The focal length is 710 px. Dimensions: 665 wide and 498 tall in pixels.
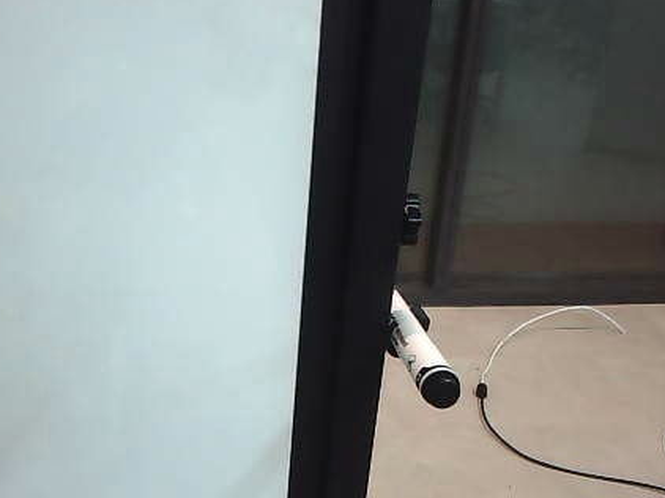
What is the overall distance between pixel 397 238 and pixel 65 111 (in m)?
0.13

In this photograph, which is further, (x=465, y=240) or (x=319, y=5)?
(x=465, y=240)

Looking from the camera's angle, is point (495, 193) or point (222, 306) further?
point (495, 193)

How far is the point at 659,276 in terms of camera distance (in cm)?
233.5

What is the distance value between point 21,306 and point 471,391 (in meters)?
1.61

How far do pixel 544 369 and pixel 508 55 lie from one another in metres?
0.84

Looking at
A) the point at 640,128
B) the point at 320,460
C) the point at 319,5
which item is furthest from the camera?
the point at 640,128

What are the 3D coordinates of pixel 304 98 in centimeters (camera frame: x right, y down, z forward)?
(-1.0, -5.6, 27.2)

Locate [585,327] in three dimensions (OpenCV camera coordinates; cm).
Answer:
(77.3, 23.9, 217.9)

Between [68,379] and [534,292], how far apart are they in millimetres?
2104

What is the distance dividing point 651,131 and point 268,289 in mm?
2077

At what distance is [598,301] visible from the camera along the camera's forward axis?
7.644 ft

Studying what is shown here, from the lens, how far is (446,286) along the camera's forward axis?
2.19m

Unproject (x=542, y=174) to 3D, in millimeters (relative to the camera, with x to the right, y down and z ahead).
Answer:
(613, -217, 2104)

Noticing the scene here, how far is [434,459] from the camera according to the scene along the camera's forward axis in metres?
1.52

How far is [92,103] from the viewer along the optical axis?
26.0 cm

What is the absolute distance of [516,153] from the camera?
206.3 centimetres

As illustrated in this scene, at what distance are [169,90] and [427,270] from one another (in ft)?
6.39

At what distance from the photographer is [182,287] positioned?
29.2cm

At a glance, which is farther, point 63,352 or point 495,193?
point 495,193

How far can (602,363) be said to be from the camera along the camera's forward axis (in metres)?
1.99

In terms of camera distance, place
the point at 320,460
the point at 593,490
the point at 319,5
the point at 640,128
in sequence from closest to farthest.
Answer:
the point at 319,5, the point at 320,460, the point at 593,490, the point at 640,128

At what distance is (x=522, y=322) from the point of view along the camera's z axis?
2178 mm
